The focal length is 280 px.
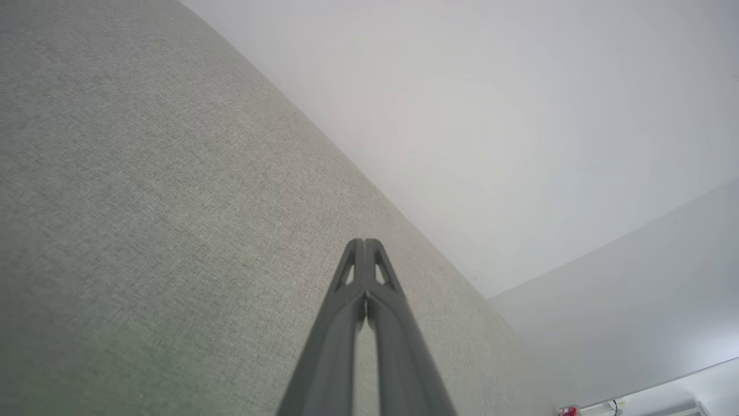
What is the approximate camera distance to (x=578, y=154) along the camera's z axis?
0.60 metres

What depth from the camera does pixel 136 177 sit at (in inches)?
7.09

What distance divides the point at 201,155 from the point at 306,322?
0.526ft

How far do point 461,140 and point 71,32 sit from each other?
0.60 m

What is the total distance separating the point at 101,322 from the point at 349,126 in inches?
22.36

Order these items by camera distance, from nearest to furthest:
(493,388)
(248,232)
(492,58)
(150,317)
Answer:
(150,317), (248,232), (493,388), (492,58)

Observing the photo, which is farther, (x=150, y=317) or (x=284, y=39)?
(x=284, y=39)

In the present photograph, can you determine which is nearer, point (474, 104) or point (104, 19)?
point (104, 19)

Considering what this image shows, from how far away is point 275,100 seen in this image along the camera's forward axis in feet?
1.28

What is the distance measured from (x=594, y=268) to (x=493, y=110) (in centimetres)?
54.8

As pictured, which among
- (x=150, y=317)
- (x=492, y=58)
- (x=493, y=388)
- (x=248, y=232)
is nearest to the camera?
(x=150, y=317)

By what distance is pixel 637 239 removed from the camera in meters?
0.70

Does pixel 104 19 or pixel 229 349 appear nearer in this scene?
pixel 229 349

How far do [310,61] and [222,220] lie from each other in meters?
0.48

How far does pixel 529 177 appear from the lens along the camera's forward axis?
64.5 cm

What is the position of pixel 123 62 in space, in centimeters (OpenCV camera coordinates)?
(-21.1, -13.6, 23.0)

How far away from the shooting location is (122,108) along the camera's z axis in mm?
202

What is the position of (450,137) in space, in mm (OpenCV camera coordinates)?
(176, -181, 620)

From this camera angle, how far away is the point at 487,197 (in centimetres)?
68.4

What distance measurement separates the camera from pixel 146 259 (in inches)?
6.30

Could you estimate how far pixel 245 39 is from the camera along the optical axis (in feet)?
1.83

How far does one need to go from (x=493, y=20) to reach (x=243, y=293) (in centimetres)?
59.6

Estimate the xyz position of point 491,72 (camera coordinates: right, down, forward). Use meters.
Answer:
(0.237, -0.287, 0.542)
